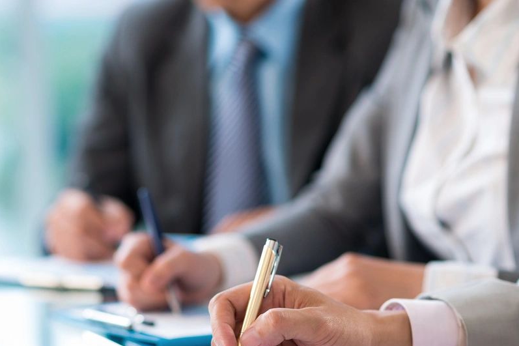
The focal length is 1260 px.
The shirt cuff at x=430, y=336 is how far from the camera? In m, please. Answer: 1.01
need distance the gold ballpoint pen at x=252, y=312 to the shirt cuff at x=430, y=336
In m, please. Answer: 0.15
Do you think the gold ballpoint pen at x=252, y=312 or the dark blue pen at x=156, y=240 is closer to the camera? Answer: gold ballpoint pen
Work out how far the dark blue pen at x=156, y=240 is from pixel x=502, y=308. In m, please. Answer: 0.45
